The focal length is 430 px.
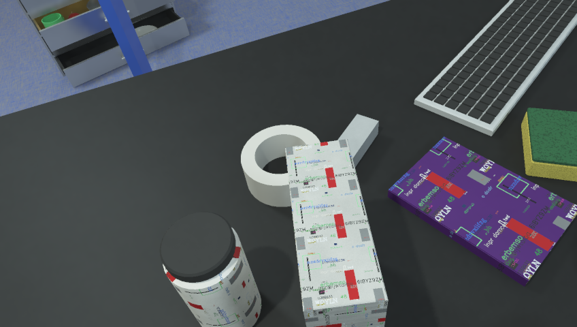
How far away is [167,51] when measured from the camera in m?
2.167

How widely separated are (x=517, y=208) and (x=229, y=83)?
519 mm

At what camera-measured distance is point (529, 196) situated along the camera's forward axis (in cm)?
55.0

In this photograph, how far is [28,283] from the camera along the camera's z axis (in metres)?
0.566

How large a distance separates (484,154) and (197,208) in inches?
16.62

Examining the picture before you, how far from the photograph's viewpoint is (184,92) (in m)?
0.799

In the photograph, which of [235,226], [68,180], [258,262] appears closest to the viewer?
[258,262]

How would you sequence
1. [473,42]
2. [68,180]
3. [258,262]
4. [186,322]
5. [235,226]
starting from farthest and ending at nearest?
[473,42], [68,180], [235,226], [258,262], [186,322]

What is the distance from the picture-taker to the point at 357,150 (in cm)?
61.8

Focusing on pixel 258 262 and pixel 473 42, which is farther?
pixel 473 42

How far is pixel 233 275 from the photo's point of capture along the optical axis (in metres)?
0.401

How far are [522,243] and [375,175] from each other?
0.668 feet

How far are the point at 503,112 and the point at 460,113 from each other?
62 mm

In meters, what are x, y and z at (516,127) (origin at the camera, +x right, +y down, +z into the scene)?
(0.347, -0.055, 0.652)

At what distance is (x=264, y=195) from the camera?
0.593 metres

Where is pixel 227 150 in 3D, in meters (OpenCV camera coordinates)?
(-0.097, -0.020, 0.687)

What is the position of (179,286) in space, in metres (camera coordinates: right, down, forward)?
(-0.100, 0.112, 0.391)

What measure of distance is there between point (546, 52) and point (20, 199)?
0.894 metres

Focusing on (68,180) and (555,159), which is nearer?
(555,159)

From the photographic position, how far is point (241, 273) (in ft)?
1.366

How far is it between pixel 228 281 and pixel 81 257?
29.1 centimetres

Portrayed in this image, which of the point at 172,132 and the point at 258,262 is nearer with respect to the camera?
the point at 258,262

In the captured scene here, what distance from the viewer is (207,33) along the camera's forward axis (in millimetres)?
2237
